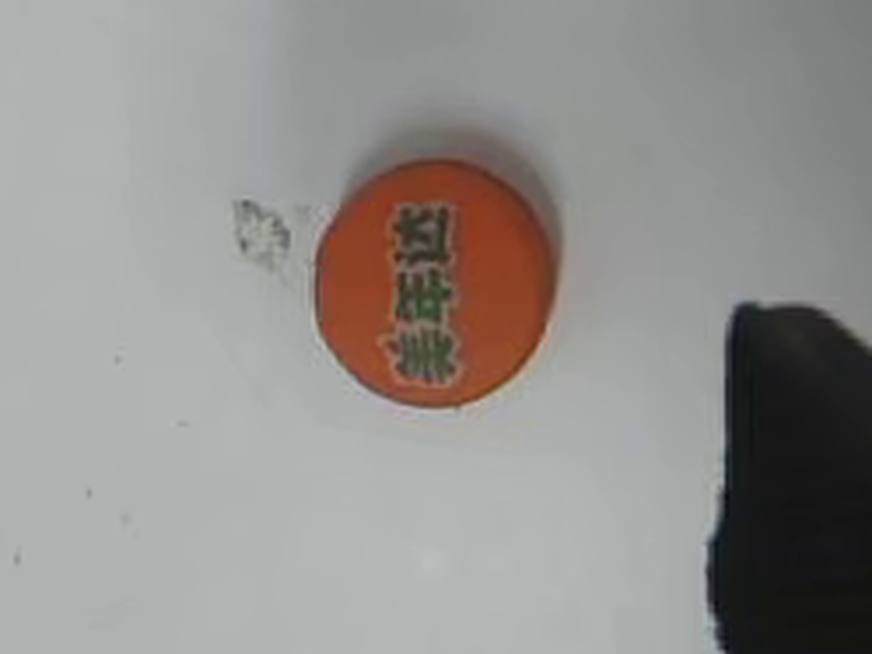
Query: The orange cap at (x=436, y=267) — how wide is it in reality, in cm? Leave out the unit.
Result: 3
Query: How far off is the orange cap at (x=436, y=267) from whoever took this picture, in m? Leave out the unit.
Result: 0.20
